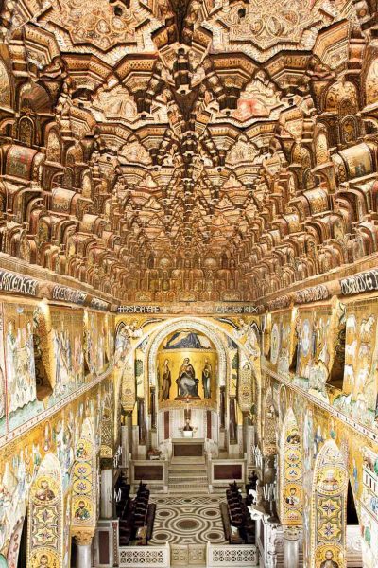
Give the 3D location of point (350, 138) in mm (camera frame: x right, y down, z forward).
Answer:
(1925, -1733, 6184)

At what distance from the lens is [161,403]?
2764 cm

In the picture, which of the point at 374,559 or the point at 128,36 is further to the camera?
the point at 374,559

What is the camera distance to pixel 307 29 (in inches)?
208

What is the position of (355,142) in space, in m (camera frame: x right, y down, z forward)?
(1.96, -1.66, 6.07)

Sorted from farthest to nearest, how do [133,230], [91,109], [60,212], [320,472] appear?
[133,230]
[320,472]
[60,212]
[91,109]

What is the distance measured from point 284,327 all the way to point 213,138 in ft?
29.7

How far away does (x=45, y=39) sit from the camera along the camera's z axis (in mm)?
5227

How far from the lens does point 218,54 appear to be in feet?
19.0

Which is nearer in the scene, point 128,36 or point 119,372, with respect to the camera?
point 128,36

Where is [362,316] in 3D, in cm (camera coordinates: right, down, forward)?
(277, 52, 828)

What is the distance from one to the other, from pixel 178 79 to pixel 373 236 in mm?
3388

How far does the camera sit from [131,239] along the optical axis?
14.6m

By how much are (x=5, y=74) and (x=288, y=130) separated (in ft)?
13.3

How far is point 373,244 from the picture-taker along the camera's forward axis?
716 cm

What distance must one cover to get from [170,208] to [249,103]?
15.7 feet

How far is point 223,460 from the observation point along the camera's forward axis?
24109mm

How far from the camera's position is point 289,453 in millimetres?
15289

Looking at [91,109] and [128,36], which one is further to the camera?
[91,109]

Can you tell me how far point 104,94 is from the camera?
6.70 meters

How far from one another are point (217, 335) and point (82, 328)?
39.7 ft

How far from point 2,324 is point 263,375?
15.2 metres

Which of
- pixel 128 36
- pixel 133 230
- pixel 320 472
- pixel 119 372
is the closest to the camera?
pixel 128 36
